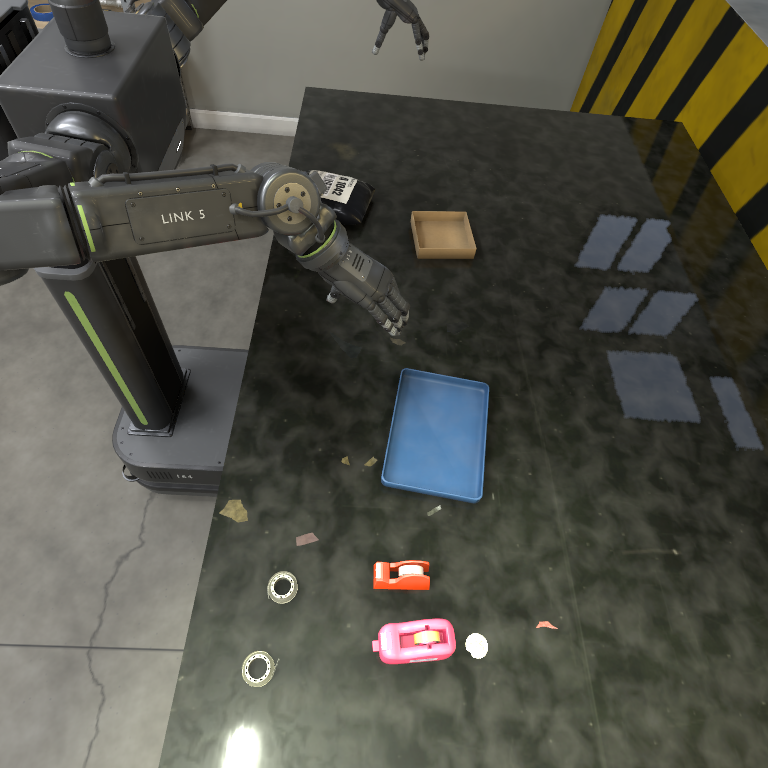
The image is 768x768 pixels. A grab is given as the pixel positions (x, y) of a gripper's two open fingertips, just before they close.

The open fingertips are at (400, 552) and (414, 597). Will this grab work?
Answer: Yes

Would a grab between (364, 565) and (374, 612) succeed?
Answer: No

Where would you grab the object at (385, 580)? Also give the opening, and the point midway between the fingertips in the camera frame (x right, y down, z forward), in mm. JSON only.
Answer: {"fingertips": [[403, 557], [403, 592]], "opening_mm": 50, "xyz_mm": [29, 284, 767]}

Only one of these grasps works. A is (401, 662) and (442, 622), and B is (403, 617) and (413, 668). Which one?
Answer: B

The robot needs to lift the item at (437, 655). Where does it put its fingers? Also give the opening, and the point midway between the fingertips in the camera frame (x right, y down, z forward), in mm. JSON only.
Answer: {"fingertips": [[414, 615], [418, 670]], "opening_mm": 70, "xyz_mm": [45, 359, 715]}

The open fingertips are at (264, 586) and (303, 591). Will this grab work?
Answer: Yes

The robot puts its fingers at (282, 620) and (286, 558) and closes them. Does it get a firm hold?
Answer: Yes

